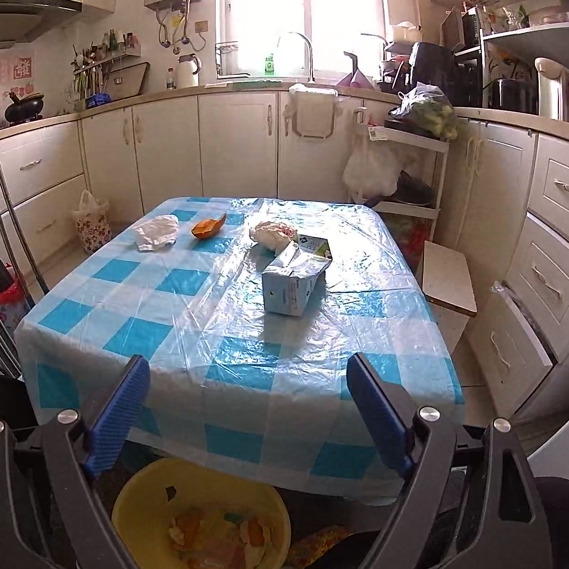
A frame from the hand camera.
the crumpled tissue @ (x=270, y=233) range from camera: 39 cm
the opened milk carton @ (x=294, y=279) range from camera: 27 cm
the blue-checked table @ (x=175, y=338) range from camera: 27 cm
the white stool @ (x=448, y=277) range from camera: 66 cm
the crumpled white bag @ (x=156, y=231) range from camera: 46 cm
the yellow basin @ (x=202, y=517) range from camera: 38 cm
